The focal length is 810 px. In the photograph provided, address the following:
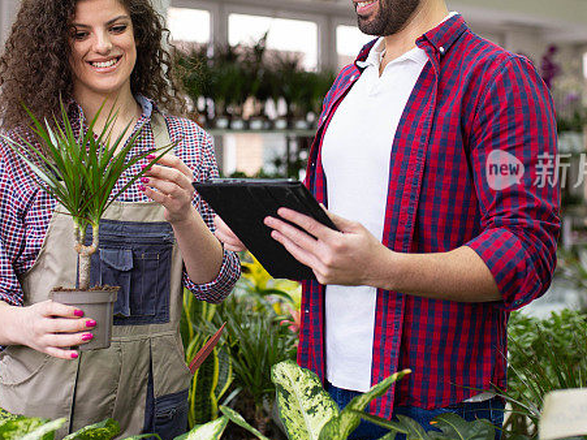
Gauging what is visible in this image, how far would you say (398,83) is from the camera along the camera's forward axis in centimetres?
156

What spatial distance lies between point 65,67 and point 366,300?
787 mm

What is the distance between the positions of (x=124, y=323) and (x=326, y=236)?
557 millimetres

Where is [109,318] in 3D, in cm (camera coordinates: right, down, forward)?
(-30, 16, 131)

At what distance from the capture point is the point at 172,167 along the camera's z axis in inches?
56.7

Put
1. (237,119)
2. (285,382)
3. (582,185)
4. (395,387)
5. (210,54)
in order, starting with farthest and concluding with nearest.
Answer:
(582,185) → (210,54) → (237,119) → (395,387) → (285,382)

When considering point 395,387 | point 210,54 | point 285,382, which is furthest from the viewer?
point 210,54

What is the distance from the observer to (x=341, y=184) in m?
1.57

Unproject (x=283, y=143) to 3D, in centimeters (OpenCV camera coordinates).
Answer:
(-8, -59, 626)

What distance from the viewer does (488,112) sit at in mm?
1392

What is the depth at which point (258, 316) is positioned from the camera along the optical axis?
314 centimetres

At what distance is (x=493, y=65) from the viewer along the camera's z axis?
4.62 feet

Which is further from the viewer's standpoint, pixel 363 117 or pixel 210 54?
pixel 210 54

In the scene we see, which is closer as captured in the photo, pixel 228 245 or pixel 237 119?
pixel 228 245

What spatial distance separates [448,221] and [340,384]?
1.23ft

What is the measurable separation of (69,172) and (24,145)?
0.38 meters

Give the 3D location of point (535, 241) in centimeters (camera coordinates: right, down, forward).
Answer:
(39, 3, 133)

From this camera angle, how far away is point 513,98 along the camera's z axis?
137cm

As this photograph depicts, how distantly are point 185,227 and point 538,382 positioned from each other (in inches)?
27.1

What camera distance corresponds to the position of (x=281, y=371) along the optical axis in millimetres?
1226

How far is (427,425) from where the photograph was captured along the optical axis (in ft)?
4.82

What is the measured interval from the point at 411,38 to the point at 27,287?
0.90 metres

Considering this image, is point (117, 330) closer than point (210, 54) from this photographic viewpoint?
Yes
